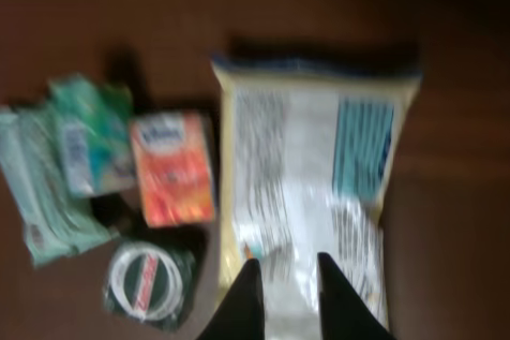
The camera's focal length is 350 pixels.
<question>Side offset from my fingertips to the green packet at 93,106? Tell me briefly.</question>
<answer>Looks like 11.9 centimeters left.</answer>
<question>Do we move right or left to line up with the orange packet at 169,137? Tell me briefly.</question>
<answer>That's left.</answer>
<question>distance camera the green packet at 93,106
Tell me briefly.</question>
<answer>It's roughly 22.0 centimeters from the lens.</answer>
